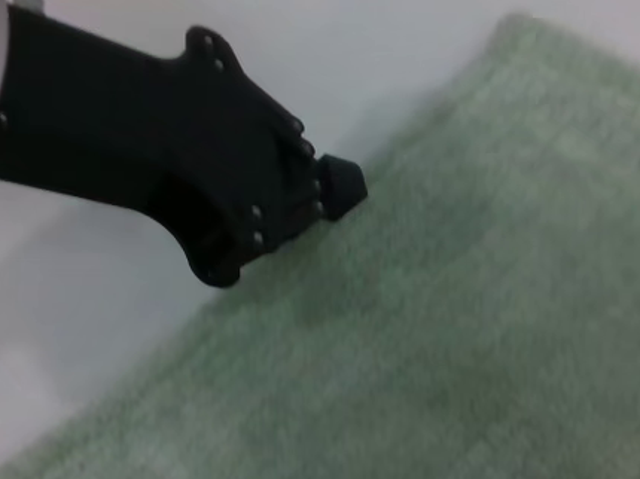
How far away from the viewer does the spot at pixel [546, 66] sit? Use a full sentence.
The range from the camera to the spot at pixel [546, 66] is 38.2 centimeters.
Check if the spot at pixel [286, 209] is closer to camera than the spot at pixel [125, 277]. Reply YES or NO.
YES.
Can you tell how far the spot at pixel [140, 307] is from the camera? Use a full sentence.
The distance between the lens and the spot at pixel [140, 307] is 35.5 centimeters.
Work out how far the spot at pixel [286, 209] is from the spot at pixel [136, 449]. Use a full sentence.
A straight line from the spot at pixel [286, 209] to the spot at pixel [136, 449] would be 10.1 centimeters long.
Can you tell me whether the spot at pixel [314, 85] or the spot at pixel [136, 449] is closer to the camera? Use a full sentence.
For the spot at pixel [314, 85] versus the spot at pixel [136, 449], closer to the camera is the spot at pixel [136, 449].
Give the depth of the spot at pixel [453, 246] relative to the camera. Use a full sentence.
The spot at pixel [453, 246] has a depth from the camera of 34.0 centimeters.
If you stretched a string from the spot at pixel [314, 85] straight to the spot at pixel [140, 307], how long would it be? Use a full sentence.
Between the spot at pixel [314, 85] and the spot at pixel [140, 307], the distance is 12.6 centimeters.
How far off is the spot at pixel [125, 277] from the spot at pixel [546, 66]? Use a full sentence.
Between the spot at pixel [546, 66] and the spot at pixel [125, 277], the distance is 19.5 centimeters.
